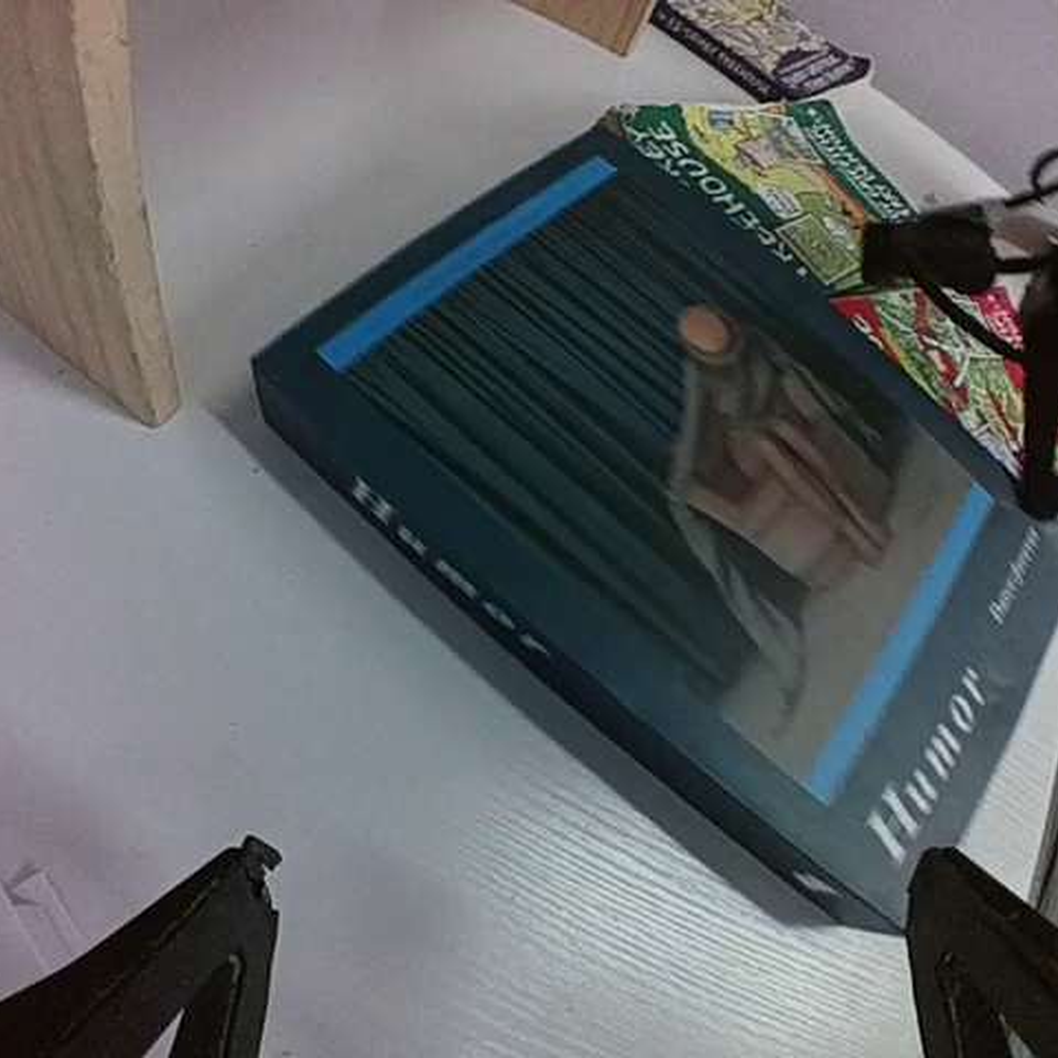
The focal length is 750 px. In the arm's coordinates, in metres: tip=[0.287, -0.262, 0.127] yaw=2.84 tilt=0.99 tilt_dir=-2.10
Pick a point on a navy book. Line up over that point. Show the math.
Navy book: pixel (629, 441)
Going straight down, the gripper lands at: (454, 900)
Error right in the picture ≈ 0.039 m
Error up in the picture ≈ 0.140 m
Picture right, in the arm's axes = (cos(yaw), sin(yaw)) = (cos(2.84), sin(2.84)) = (-0.955, 0.297)
Picture up, in the arm's axes = (-sin(yaw), cos(yaw)) = (-0.297, -0.955)
Move = error right * picture right + error up * picture up = 0.039 * (-0.955, 0.297) + 0.140 * (-0.297, -0.955) = (-0.079, -0.122) m
New position = tip + move = (0.287, -0.262) + (-0.079, -0.122) = (0.208, -0.384) m
Length of the move = sqrt((-0.079)^2 + (-0.122)^2) = 0.145 m
Lined up before moving (within 0.02 m)? 0.145 >= 0.02, so no
